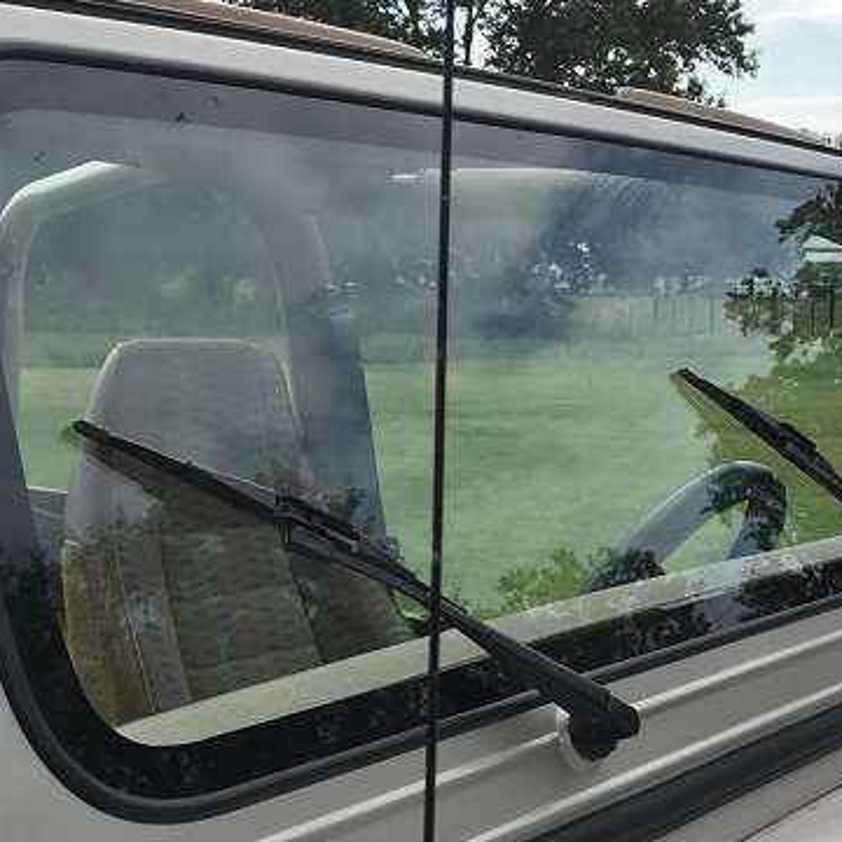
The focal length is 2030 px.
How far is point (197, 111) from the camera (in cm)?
183.1
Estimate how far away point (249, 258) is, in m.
1.894
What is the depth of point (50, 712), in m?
1.642
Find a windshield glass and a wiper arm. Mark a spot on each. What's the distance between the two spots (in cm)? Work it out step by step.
Windshield glass: pixel (335, 398), depth ≈ 206.5 cm
Wiper arm: pixel (384, 569), depth ≈ 188.1 cm
Gap in the image plane ≈ 17.3 cm
Depth gap = 206.5 - 188.1 = 18.4 cm
Total distance = √(gap in the image plane² + depth gap²) = √(17.3² + 18.4²) = 25.3 cm
